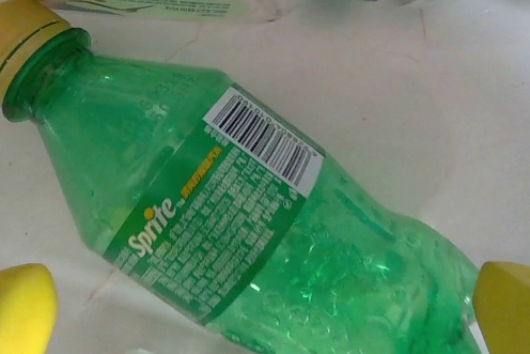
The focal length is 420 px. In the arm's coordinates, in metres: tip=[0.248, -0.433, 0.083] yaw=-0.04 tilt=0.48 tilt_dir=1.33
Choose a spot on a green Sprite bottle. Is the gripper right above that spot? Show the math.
Green Sprite bottle: at (267, 236)
Where the gripper would land: (263, 282)
Error right in the picture ≈ 0.002 m
Error up in the picture ≈ 0.010 m
Picture right, in the arm's axes = (cos(yaw), sin(yaw)) = (cos(-0.04), sin(-0.04)) = (0.999, -0.040)
Picture up, in the arm's axes = (-sin(yaw), cos(yaw)) = (0.040, 0.999)
Move = error right × picture right + error up × picture up = 0.002 × (0.999, -0.040) + 0.010 × (0.040, 0.999) = (0.002, 0.010) m
Goal = tip + move = (0.248, -0.433) + (0.002, 0.010) = (0.250, -0.423) m
Length of the move = √(0.002² + 0.010²) = 0.010 m
Lined up (within 0.02 m)? 0.010 < 0.02, so yes
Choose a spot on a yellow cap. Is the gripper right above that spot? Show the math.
Yellow cap: at (4, 44)
Where the gripper would land: (263, 282)
Error right in the picture ≈ -0.063 m
Error up in the picture ≈ 0.058 m
Picture right, in the arm's axes = (cos(yaw), sin(yaw)) = (cos(-0.04), sin(-0.04)) = (0.999, -0.040)
Picture up, in the arm's axes = (-sin(yaw), cos(yaw)) = (0.040, 0.999)
Move = error right × picture right + error up × picture up = -0.063 × (0.999, -0.040) + 0.058 × (0.040, 0.999) = (-0.061, 0.060) m
Goal = tip + move = (0.248, -0.433) + (-0.061, 0.060) = (0.187, -0.373) m
Length of the move = √((-0.061)² + 0.060²) = 0.086 m
Lined up (within 0.02 m)? 0.086 ≥ 0.02, so no
